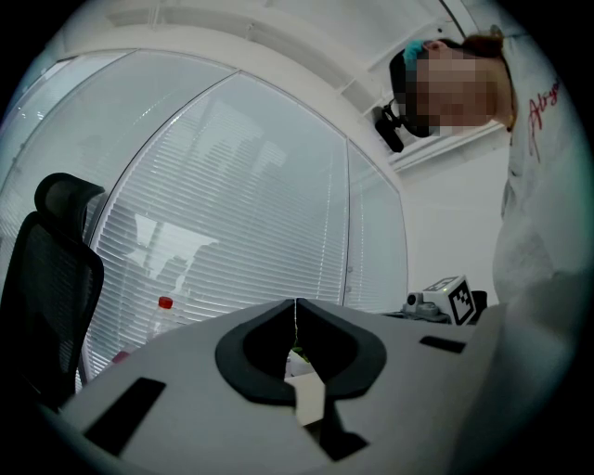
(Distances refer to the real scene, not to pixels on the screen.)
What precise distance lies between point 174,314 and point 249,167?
2.096 feet

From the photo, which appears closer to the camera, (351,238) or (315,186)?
(315,186)

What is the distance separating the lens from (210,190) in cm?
47.3

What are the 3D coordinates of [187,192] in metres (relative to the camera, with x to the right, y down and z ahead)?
(-0.395, -0.155, 0.426)

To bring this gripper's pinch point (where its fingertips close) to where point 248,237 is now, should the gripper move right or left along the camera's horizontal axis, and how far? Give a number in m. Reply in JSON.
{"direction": "left", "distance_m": 0.192}

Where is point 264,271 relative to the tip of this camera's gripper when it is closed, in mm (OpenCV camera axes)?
(-133, 88, 415)

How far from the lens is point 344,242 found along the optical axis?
0.803m

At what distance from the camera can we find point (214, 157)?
19.61 inches

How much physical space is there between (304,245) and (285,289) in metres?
0.219

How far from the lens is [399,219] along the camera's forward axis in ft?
4.635

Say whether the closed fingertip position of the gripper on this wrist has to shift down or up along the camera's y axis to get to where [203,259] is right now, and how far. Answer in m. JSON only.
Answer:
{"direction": "down", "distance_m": 0.030}

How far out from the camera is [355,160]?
110.1 cm

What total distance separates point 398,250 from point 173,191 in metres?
1.726

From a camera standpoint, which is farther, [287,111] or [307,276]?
[287,111]

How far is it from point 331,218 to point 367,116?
223.3 cm

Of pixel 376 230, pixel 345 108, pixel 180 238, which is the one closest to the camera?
pixel 180 238

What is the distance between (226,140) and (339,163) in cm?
76.7

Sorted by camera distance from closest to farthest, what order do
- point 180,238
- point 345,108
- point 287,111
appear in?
point 180,238 < point 287,111 < point 345,108

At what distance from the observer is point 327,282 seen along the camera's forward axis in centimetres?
67.5

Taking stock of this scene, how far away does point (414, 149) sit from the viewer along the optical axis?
138.1 centimetres

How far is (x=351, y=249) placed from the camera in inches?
32.33

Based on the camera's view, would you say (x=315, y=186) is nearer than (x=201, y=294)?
No

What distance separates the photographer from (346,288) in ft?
2.408

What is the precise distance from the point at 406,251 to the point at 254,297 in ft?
5.414

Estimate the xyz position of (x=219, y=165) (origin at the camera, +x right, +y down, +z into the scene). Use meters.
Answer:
(-0.318, -0.288, 0.504)

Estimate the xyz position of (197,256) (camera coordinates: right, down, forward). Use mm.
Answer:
(-334, 73, 413)

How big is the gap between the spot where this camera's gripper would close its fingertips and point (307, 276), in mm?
532
